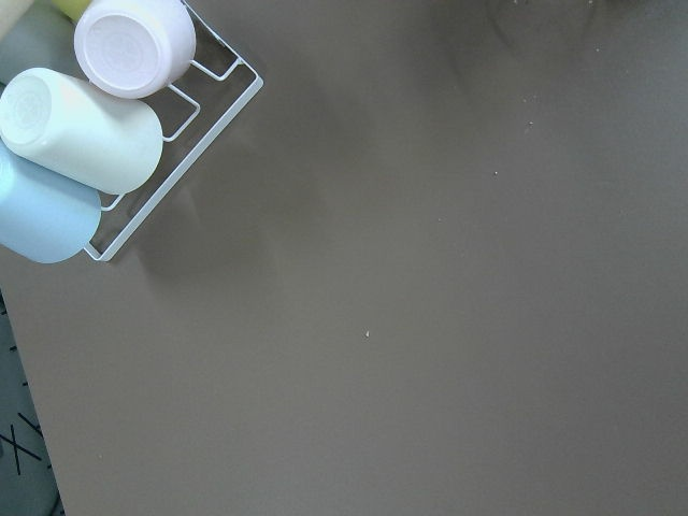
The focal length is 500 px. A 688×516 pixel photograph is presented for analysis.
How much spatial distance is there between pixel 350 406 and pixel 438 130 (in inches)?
9.65

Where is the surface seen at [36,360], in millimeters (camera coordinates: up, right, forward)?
(-97, -300, 484)

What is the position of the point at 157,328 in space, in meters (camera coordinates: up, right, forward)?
(-0.062, -0.173, 0.462)

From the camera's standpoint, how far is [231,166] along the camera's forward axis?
18.00 inches

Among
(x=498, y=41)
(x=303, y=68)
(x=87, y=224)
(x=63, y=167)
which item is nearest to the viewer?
(x=63, y=167)

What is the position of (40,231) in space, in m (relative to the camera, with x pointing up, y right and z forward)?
(0.021, -0.214, 0.351)

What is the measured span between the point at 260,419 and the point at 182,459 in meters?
0.084

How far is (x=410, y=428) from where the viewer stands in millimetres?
412

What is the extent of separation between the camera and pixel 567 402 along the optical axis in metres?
0.388

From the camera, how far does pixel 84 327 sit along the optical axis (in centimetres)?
47.7

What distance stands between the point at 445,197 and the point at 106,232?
31.7 centimetres

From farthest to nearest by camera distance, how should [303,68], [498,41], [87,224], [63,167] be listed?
1. [303,68]
2. [498,41]
3. [87,224]
4. [63,167]

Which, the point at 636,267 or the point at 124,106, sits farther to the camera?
the point at 636,267

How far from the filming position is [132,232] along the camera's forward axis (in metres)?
0.472

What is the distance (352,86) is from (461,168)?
0.121m

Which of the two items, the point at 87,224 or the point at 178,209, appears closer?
the point at 87,224

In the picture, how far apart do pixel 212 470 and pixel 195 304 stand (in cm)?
14.8

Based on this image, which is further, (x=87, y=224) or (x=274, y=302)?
(x=274, y=302)

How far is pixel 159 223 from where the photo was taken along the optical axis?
1.534 ft

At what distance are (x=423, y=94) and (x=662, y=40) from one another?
7.52 inches

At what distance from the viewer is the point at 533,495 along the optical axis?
39.0 cm

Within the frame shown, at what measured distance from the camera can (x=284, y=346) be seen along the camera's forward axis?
438 mm

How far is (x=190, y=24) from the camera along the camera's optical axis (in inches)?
14.30
